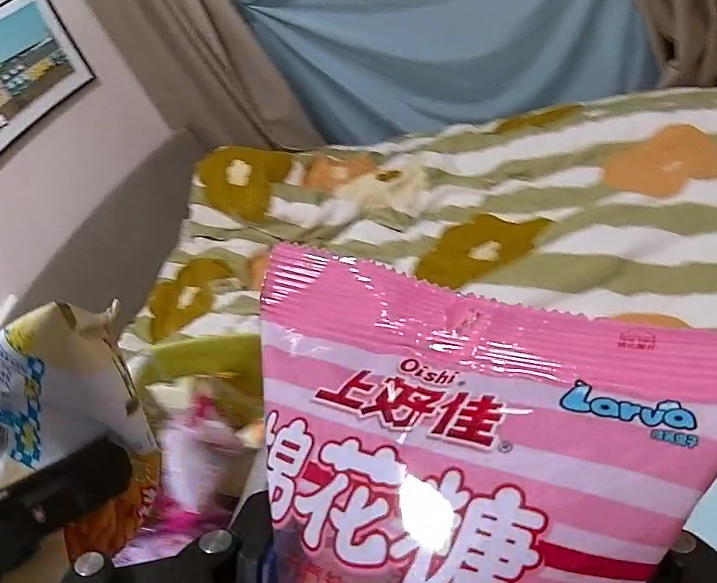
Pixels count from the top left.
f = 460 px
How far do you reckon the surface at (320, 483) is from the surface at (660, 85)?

53.0 in

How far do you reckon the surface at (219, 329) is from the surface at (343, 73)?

40.5 in

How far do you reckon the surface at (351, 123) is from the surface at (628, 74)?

39.0 in

